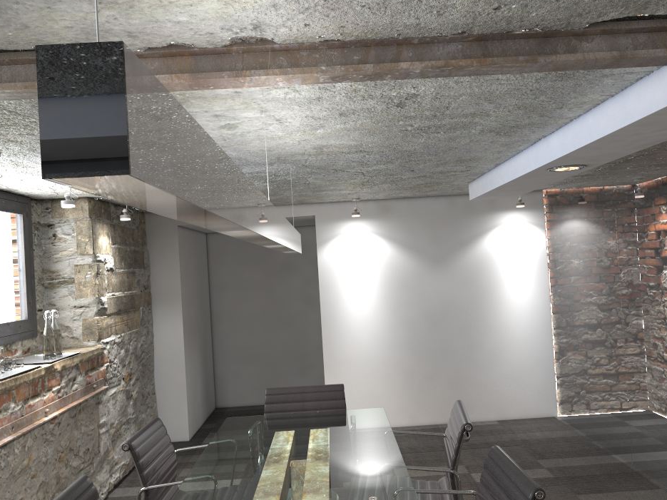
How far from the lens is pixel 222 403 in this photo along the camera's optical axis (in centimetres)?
728

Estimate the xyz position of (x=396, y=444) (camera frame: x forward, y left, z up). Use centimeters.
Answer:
(290, -29, -89)

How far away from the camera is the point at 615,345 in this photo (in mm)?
4619

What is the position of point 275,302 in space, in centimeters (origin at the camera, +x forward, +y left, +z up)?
(731, 67, -61)

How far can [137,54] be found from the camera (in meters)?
1.72

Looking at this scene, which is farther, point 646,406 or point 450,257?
point 450,257

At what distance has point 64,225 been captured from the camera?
181 inches

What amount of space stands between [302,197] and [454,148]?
216cm

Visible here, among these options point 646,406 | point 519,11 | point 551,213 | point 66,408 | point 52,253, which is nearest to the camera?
point 519,11

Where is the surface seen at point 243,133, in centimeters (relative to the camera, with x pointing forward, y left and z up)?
(280, 40, 51)

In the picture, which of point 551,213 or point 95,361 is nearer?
point 95,361

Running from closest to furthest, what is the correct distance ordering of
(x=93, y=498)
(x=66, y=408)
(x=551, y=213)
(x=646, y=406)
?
(x=93, y=498)
(x=66, y=408)
(x=646, y=406)
(x=551, y=213)

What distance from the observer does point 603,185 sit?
467cm

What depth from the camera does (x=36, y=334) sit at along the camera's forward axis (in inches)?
173

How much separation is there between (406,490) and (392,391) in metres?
3.67

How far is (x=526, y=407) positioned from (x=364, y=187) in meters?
2.70

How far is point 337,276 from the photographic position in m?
5.96

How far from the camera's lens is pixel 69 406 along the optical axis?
152 inches

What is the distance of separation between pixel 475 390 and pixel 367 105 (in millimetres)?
4167

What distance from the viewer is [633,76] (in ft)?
7.31

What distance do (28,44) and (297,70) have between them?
2.24 feet

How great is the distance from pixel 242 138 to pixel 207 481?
1481mm

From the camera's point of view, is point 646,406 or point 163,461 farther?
point 646,406
